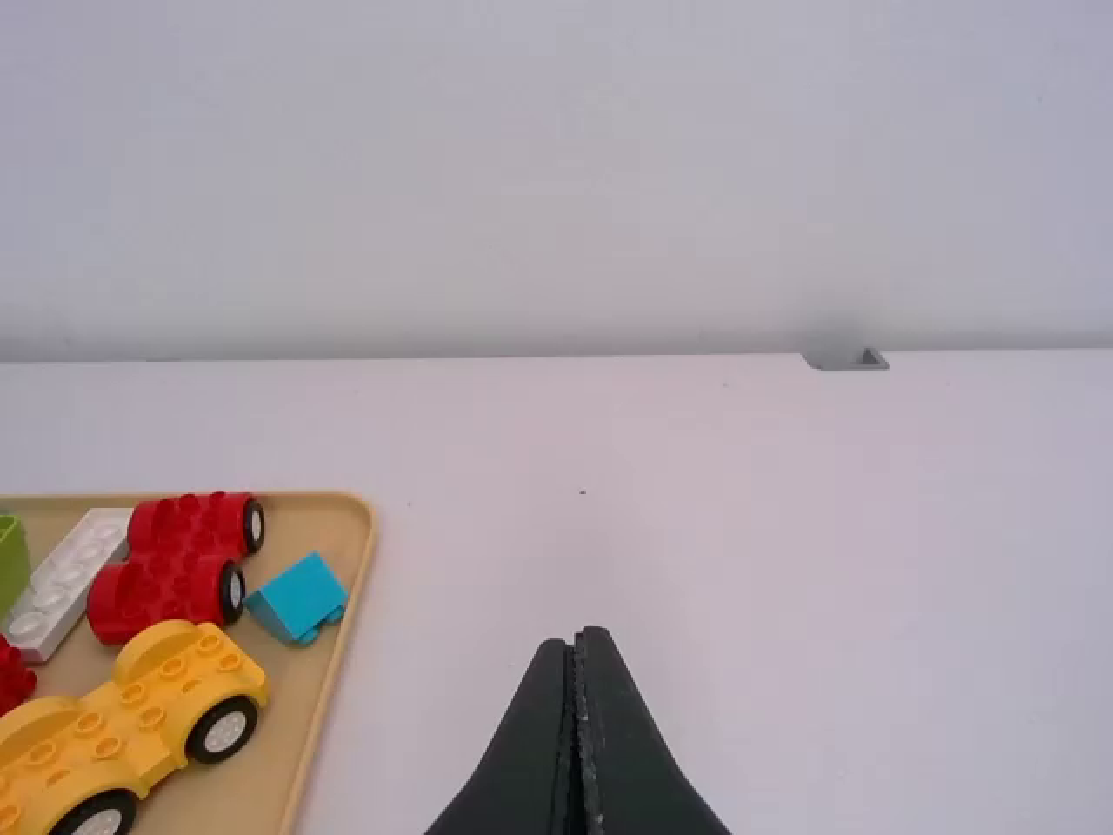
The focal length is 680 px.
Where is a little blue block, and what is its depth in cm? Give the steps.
Pixel: (303, 599)
Endpoints: (279, 575), (318, 629)
Size in the image = sqrt((318 - 279)^2 + (629 - 575)^2) = 67 px
Actual size: about 3.1 cm
Distance from the camera = focal length * actual size / size in the image = 680 * 3.1 / 67 = 31.5 cm
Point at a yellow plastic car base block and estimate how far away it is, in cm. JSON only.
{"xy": [117, 738], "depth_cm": 25.0}
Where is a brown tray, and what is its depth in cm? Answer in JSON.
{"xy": [246, 795], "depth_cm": 26.1}
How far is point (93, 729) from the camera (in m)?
0.25
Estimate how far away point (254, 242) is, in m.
0.53
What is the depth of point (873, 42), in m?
0.47
